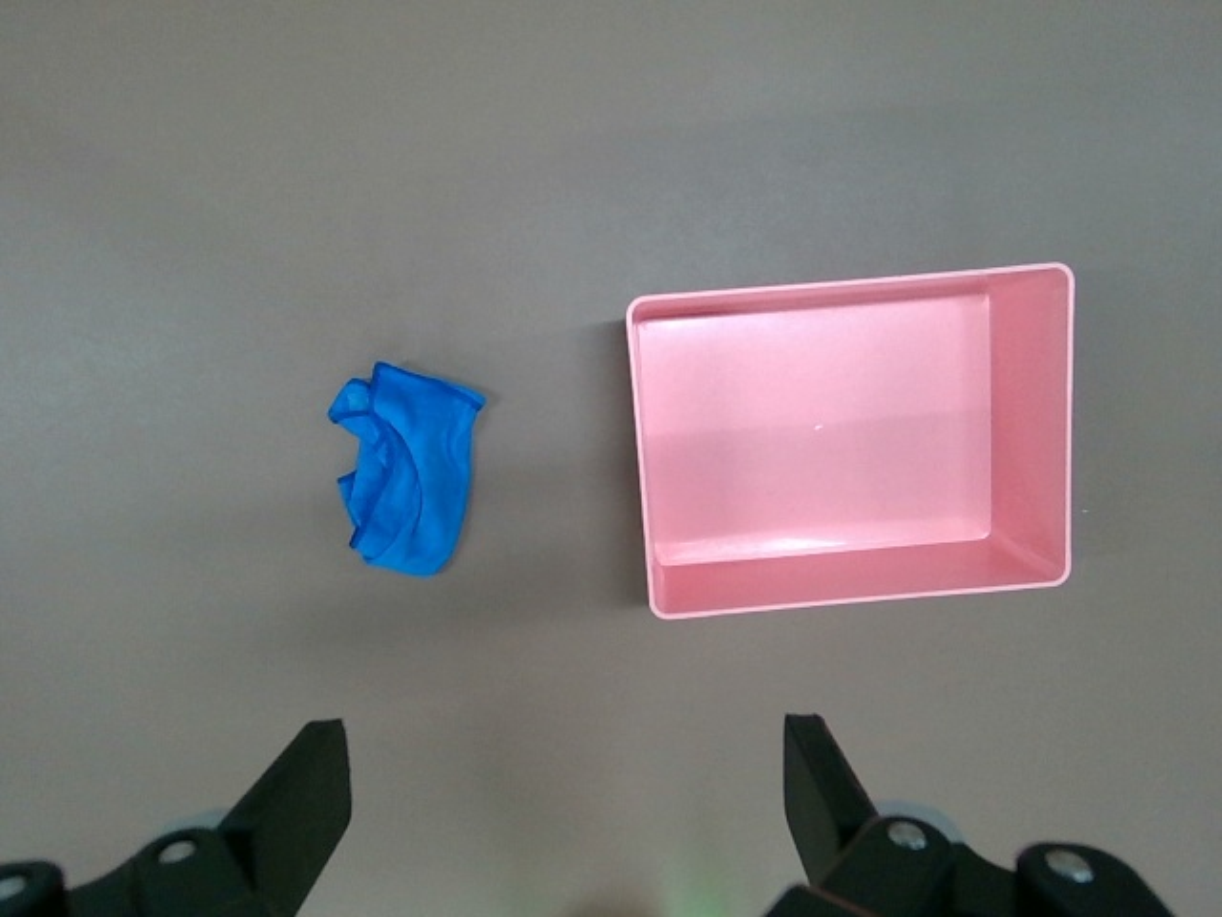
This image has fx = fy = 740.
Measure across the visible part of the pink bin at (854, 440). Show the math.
Actual size ≈ 32.9 cm
Edges: (641, 458), (1069, 424)
Apparent size = √((1069 - 641)² + (458 - 424)²) = 429 px
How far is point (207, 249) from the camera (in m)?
0.61
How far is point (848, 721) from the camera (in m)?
0.68
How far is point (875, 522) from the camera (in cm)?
64.7
